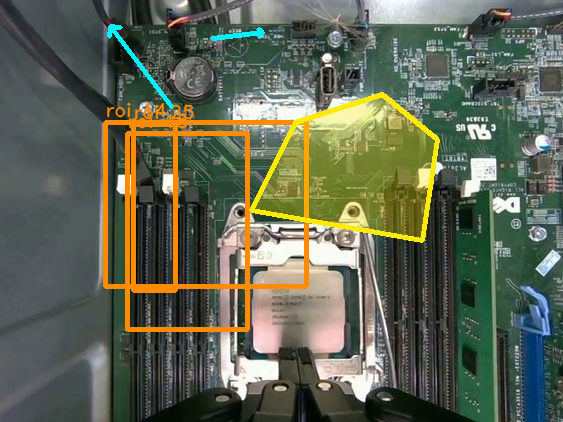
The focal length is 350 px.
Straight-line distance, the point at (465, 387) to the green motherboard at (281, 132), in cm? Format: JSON {"answer_cm": 14.8}
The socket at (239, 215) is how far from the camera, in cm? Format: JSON {"answer_cm": 17.4}
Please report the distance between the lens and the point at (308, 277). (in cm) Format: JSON {"answer_cm": 16.3}
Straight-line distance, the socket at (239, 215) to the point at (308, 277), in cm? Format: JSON {"answer_cm": 4.5}
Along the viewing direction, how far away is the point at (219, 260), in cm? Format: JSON {"answer_cm": 16.9}
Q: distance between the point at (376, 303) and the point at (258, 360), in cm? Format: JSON {"answer_cm": 6.2}
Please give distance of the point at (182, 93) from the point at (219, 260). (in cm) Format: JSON {"answer_cm": 8.3}
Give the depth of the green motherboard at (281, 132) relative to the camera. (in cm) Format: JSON {"answer_cm": 17.3}
